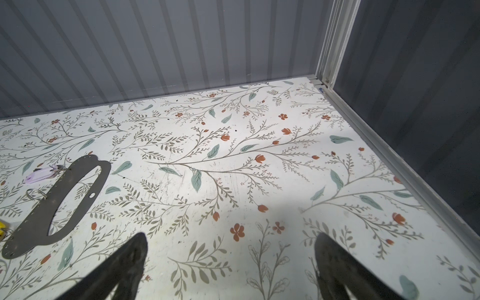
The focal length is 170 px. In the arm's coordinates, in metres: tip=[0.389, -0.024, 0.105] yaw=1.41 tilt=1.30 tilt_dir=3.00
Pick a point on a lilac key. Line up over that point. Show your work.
Lilac key: at (41, 174)
Spot straight below the gripper: (241, 284)
Gap right in the picture ≈ -0.323 m
Gap up in the picture ≈ 0.137 m
Picture right, in the arm's axes = (cos(yaw), sin(yaw)) = (cos(1.41), sin(1.41)) = (0.160, 0.987)
Picture up, in the arm's axes = (-sin(yaw), cos(yaw)) = (-0.987, 0.160)
Move = gap right × picture right + gap up × picture up = -0.323 × (0.160, 0.987) + 0.137 × (-0.987, 0.160) = (-0.187, -0.297) m
Goal = tip + move = (0.389, -0.024) + (-0.187, -0.297) = (0.202, -0.321) m
Length of the move = √((-0.187)² + (-0.297)²) = 0.351 m
Already lined up (within 0.02 m)? 0.351 ≥ 0.02, so no
